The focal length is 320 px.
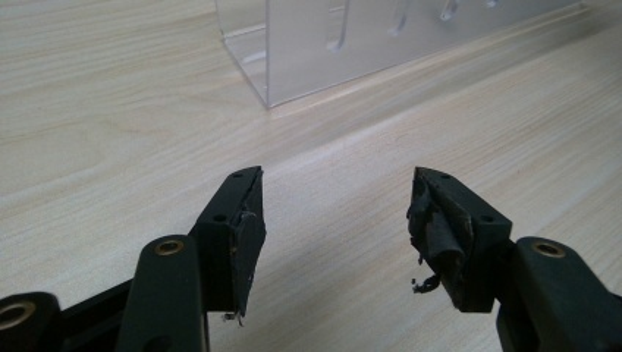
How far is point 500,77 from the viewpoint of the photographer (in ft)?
0.670

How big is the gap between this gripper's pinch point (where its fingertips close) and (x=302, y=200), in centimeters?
3.2

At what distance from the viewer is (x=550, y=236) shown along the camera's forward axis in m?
0.147

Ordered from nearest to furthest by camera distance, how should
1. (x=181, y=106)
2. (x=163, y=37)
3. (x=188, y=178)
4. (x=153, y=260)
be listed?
(x=153, y=260) → (x=188, y=178) → (x=181, y=106) → (x=163, y=37)

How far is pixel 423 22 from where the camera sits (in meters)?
0.173

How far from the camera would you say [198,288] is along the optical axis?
0.188ft

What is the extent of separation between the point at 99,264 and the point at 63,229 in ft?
0.072

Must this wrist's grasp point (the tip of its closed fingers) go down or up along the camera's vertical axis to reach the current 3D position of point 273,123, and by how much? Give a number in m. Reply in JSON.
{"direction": "up", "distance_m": 0.034}

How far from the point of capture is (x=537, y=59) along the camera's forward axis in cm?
21.9

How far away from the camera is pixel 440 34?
0.631 feet

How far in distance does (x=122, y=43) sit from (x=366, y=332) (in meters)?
0.198

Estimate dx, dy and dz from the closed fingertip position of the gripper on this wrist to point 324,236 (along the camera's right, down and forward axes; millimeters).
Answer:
(-4, 18, 21)

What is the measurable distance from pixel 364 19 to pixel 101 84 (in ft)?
0.453

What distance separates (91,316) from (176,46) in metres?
0.167

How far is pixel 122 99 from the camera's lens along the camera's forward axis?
0.162 metres

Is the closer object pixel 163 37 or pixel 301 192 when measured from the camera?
pixel 301 192

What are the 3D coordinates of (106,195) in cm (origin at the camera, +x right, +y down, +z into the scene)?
(-8.7, 0.8, 13.4)

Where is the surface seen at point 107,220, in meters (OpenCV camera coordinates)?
(-0.082, 0.018, 0.128)

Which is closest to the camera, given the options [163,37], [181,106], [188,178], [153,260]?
[153,260]

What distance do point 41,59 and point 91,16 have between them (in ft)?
0.139

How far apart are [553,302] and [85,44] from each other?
9.14 inches

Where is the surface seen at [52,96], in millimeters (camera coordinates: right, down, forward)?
(-130, -40, 158)

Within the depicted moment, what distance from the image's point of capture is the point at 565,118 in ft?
0.625

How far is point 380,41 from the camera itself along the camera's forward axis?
0.550ft

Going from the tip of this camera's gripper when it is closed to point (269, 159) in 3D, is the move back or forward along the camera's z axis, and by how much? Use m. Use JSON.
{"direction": "forward", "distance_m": 0.039}

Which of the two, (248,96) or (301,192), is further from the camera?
(248,96)

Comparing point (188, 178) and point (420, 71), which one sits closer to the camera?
point (188, 178)
